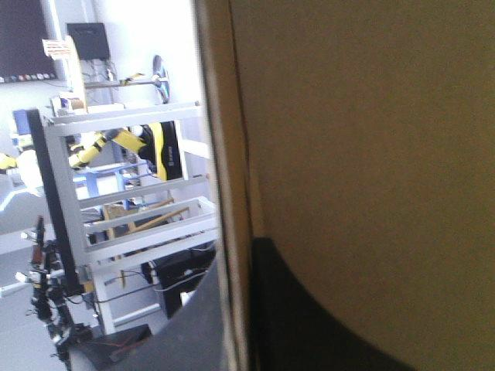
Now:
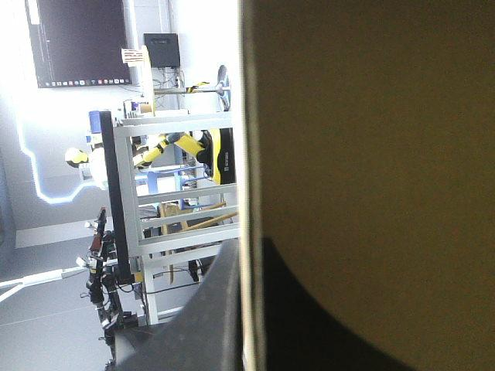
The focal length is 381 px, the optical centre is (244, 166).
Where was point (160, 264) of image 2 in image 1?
[111, 270]
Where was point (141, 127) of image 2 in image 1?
[73, 125]
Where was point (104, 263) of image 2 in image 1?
[49, 276]
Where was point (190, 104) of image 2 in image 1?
[125, 98]
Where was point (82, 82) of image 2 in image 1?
[1, 78]
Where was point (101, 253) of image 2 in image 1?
[45, 266]
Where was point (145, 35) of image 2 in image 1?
[67, 25]
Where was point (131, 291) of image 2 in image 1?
[81, 302]
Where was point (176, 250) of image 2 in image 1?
[127, 254]
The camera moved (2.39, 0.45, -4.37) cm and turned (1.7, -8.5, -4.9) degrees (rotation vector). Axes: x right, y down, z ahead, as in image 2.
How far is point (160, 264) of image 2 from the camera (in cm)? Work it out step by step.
Match in image 1: (111, 270)
Lens distortion: small
With the camera's turn undone = (111, 270) rotated by (-1.7, 8.5, 4.9) degrees = (162, 269)
Shift in y = 269 - 264 = 5 px, too small to triangulate
Estimated depth ≈ 185.8 cm
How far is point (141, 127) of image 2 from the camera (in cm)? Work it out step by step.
Match in image 1: (73, 125)
Lens distortion: small
With the camera's turn undone = (73, 125) rotated by (-1.7, 8.5, 4.9) degrees = (141, 127)
Shift in x = 141 - 141 = 0 px, too small to triangulate
Estimated depth ≈ 164.2 cm
